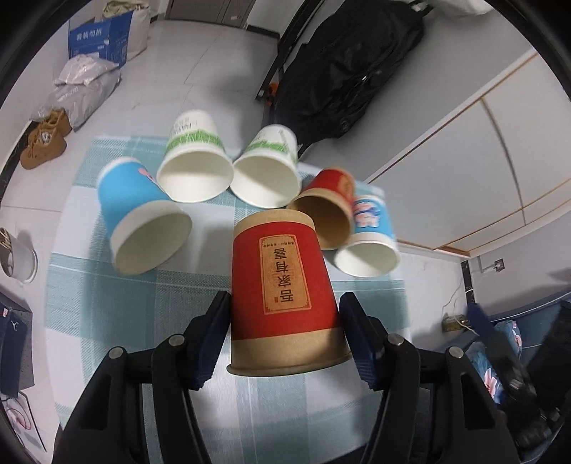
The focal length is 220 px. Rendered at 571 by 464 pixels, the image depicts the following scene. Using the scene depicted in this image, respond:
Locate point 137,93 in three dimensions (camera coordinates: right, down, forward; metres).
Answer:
(-0.687, -0.702, 0.671)

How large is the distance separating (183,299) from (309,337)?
0.130 meters

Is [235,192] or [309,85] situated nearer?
[235,192]

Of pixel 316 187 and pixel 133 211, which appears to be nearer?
pixel 133 211

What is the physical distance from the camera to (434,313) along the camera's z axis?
0.979 meters

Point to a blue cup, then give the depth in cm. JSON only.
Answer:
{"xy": [141, 218], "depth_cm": 11.9}

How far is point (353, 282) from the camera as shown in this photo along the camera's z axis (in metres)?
0.259

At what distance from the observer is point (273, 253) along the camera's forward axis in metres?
0.111

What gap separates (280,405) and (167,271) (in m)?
0.165

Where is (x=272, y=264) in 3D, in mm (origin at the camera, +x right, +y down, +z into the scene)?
(-6, 10, 109)

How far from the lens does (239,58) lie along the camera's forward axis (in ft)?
3.525

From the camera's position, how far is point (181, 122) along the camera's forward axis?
0.180m

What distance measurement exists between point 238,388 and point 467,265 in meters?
1.881

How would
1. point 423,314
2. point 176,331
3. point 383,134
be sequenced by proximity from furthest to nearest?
point 423,314
point 383,134
point 176,331

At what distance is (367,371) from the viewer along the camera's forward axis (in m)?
0.072

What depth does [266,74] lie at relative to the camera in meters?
1.100

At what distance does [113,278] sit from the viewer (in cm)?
14.9

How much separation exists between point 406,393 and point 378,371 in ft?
0.054

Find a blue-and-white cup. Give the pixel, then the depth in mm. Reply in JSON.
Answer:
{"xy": [369, 237], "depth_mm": 207}

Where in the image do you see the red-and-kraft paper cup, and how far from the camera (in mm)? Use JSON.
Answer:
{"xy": [284, 296], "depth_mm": 100}
